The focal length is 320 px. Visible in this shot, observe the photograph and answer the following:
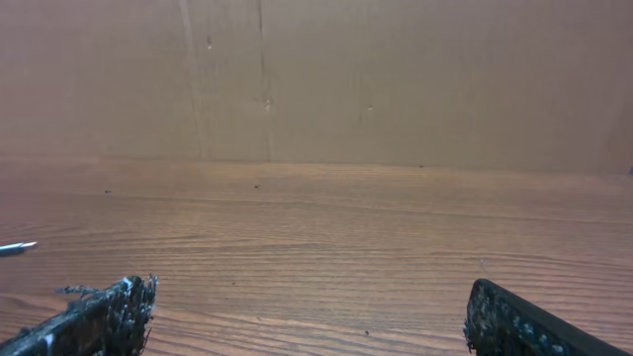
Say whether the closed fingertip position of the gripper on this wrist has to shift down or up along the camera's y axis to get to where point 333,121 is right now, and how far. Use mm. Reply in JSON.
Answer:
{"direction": "up", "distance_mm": 139}

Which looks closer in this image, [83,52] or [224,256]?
[224,256]

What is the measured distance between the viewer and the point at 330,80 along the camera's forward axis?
1.890 ft

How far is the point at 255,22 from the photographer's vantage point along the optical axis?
21.76 inches

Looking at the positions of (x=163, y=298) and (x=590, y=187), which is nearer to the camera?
(x=163, y=298)

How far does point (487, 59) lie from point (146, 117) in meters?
0.644

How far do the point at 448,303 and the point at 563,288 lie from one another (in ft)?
0.401

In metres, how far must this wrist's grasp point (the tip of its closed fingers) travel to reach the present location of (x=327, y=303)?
0.245

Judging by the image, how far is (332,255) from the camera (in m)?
0.383

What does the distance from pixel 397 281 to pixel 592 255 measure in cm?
23.2

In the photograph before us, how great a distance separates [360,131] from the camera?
23.88 inches

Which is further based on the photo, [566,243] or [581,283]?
[566,243]

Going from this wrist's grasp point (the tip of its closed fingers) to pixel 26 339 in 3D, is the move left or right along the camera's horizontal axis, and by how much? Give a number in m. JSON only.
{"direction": "left", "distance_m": 0.053}

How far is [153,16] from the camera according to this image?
1.866ft

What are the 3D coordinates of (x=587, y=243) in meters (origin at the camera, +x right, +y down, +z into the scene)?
(0.329, 0.081, 0.381)

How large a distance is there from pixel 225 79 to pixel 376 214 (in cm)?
37.4

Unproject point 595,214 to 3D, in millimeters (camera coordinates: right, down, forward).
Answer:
(385, 52, 434)

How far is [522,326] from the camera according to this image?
0.071 m

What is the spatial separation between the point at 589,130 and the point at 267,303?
61.4cm

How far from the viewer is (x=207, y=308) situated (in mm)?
321

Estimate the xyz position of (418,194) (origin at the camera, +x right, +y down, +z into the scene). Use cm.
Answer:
(16.5, 2.8, 50.5)

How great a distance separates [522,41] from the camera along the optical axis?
1.678ft

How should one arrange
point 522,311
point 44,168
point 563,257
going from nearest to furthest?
point 522,311, point 563,257, point 44,168

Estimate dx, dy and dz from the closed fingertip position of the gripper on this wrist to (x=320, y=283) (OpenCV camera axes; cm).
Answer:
(0.8, 8.0, 25.0)

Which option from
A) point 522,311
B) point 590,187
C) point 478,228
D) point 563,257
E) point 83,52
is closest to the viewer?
point 522,311

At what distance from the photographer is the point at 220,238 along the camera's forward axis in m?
0.424

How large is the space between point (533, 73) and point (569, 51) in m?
0.056
